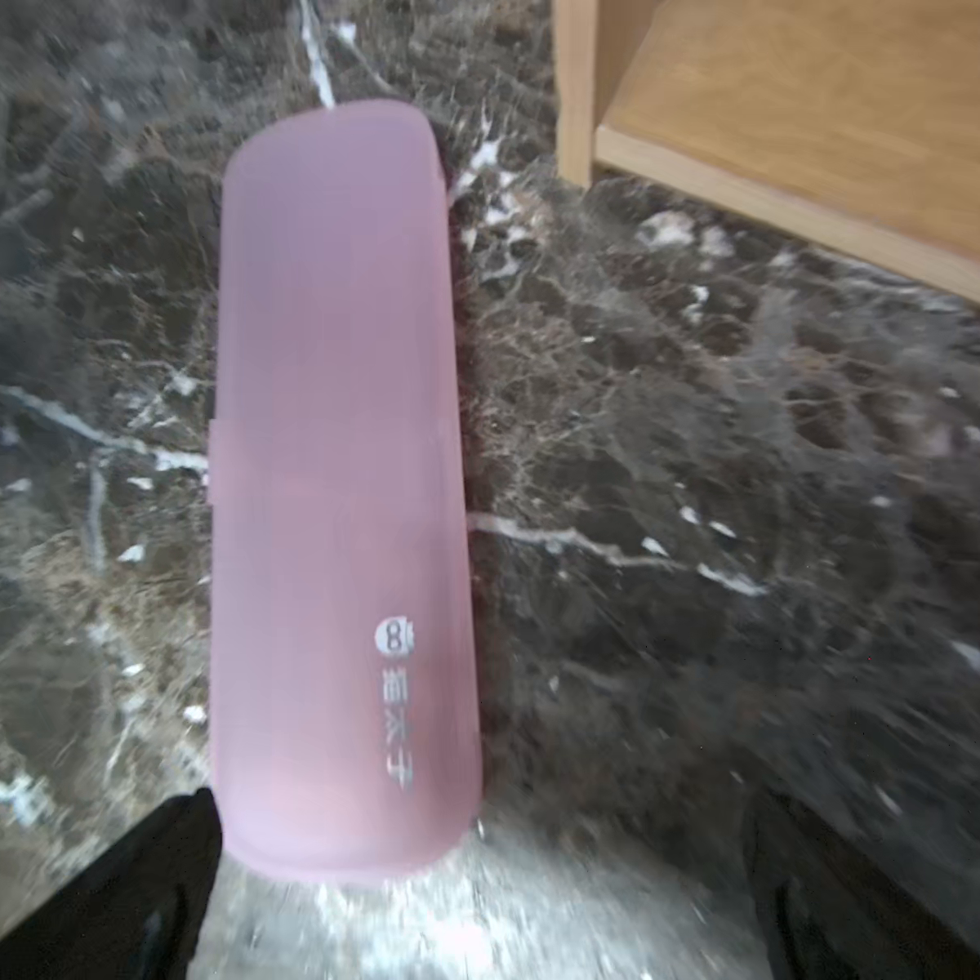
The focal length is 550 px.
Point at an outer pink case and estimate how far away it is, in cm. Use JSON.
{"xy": [342, 658], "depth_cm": 15.1}
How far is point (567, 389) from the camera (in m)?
0.17
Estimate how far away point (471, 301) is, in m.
0.18
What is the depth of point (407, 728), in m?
0.15
